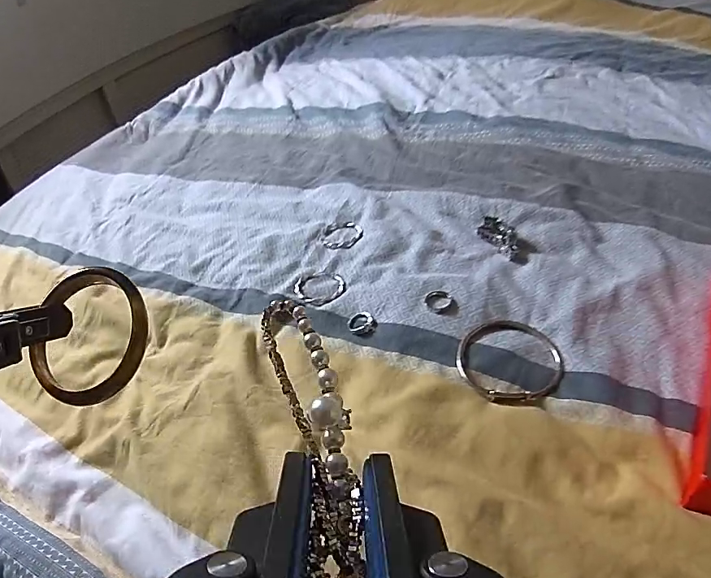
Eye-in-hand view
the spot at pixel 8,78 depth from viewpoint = 113.6cm
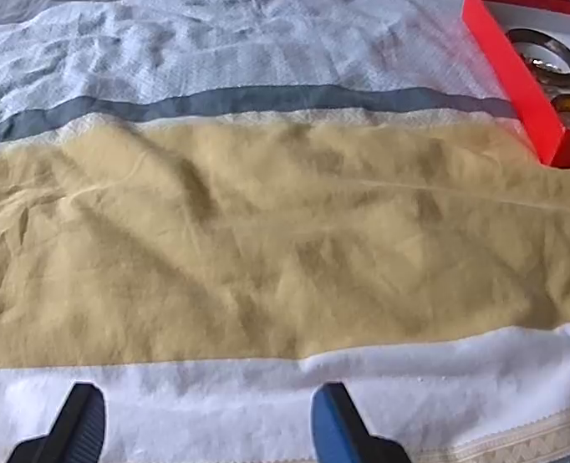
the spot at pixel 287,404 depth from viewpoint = 19.6cm
